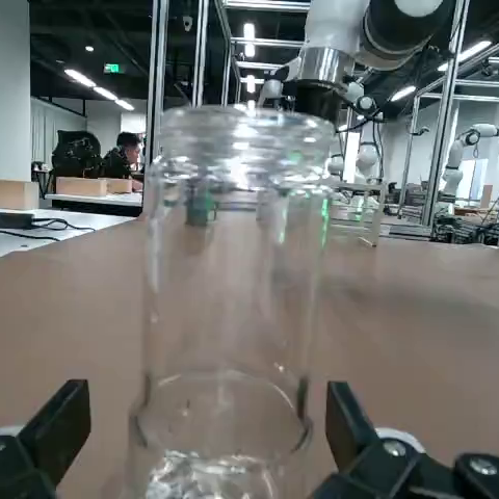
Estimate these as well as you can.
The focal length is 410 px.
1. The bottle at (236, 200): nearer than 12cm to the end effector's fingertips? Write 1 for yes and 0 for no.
1
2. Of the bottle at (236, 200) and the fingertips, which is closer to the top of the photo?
the bottle at (236, 200)
